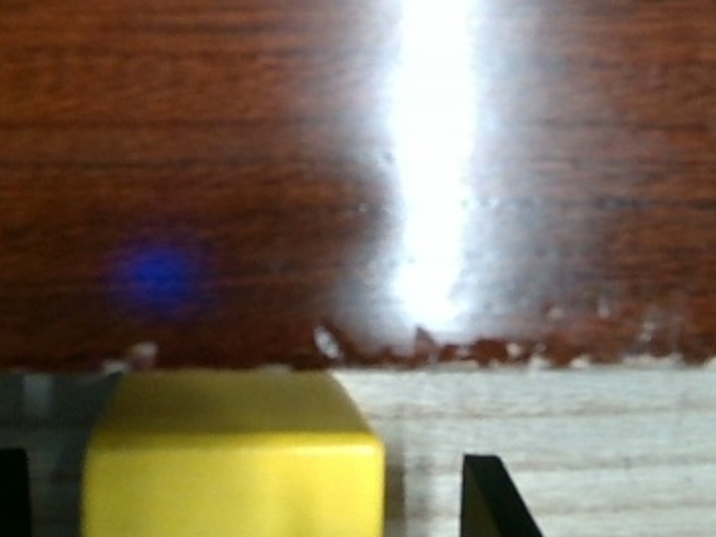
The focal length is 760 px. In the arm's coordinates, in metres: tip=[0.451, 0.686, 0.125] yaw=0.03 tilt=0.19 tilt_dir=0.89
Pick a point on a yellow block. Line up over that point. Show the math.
Yellow block: pixel (234, 485)
Spot straight below the gripper: (253, 475)
Error right in the picture ~ -0.006 m
Error up in the picture ~ 0.013 m
Picture right, in the arm's axes = (cos(yaw), sin(yaw)) = (cos(0.03), sin(0.03)) = (1.000, 0.030)
Picture up, in the arm's axes = (-sin(yaw), cos(yaw)) = (-0.030, 1.000)
Move = error right * picture right + error up * picture up = -0.006 * (1.000, 0.030) + 0.013 * (-0.030, 1.000) = (-0.006, 0.013) m
Goal = tip + move = (0.451, 0.686) + (-0.006, 0.013) = (0.445, 0.699) m
Distance to move = sqrt((-0.006)**2 + 0.013**2) = 0.014 m
Lined up before the move (within 0.02 m)? 0.014 < 0.02, so yes
